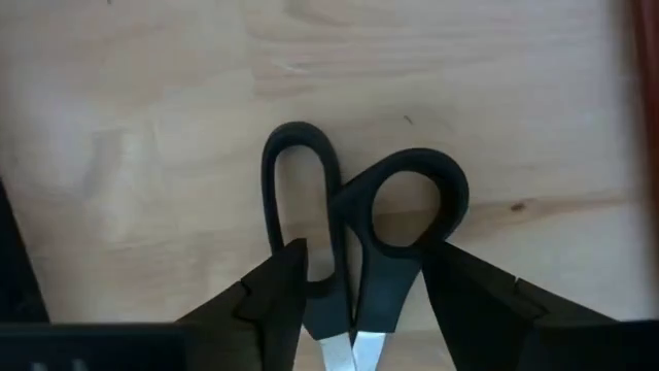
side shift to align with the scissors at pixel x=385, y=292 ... 9 millimetres to the right
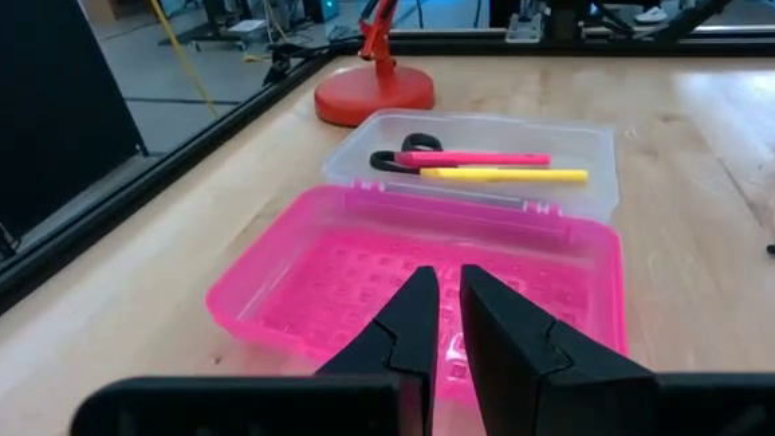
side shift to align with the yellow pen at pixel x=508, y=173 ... 79 millimetres to the right
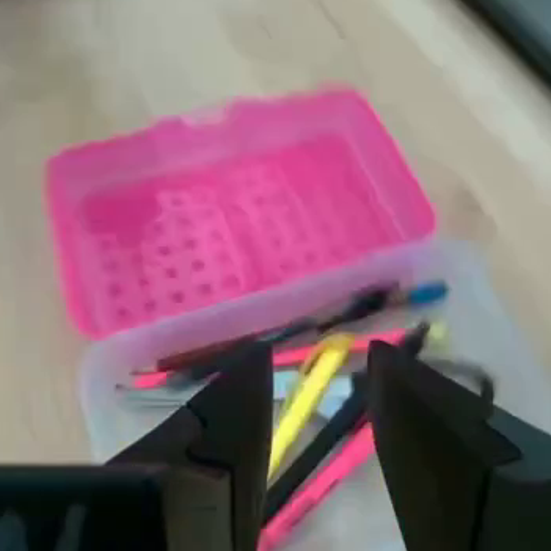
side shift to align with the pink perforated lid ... 31 millimetres to the left
